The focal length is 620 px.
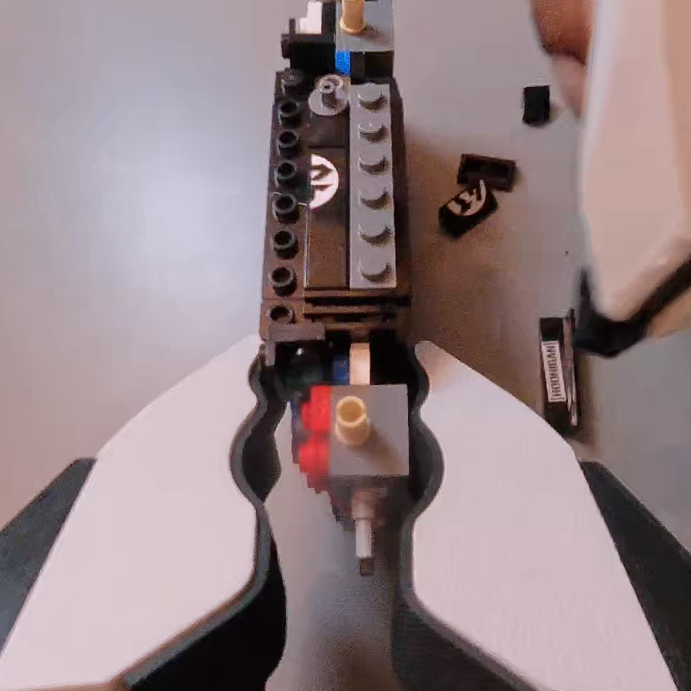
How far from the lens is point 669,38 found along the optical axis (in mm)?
79

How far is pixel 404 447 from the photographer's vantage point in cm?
10.0

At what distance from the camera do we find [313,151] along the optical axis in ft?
0.406

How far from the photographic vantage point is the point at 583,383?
0.537 ft

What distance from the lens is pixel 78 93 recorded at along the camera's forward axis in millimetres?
230

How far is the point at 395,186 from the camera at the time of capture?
0.400 feet

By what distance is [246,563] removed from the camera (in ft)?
0.242

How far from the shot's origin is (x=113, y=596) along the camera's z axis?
0.227 feet
